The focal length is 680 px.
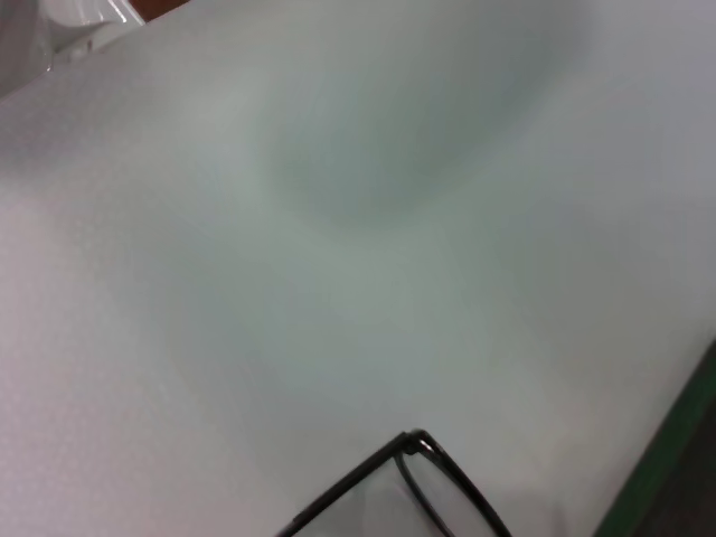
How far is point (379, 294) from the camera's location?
0.270m

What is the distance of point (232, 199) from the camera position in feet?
0.858

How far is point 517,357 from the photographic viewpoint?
28.8 cm

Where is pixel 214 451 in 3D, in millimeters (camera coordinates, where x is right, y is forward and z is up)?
(-54, 245, -65)

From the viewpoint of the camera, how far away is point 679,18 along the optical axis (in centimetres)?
35.5

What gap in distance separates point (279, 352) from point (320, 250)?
0.043m

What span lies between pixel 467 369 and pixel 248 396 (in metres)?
0.090

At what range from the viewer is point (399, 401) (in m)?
0.267

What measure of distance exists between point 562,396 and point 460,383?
51 mm

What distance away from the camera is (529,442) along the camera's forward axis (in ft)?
0.949

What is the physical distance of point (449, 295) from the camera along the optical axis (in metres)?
0.280

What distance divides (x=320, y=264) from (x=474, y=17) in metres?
0.142

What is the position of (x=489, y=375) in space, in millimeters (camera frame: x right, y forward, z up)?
(51, 282, -44)

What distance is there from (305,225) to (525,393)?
11.7 cm

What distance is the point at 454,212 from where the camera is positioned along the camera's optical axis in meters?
0.289

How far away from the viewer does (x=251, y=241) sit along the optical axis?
10.22 inches

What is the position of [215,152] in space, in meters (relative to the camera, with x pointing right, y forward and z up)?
(-0.058, 0.262, 0.045)

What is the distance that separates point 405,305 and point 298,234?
5.2cm
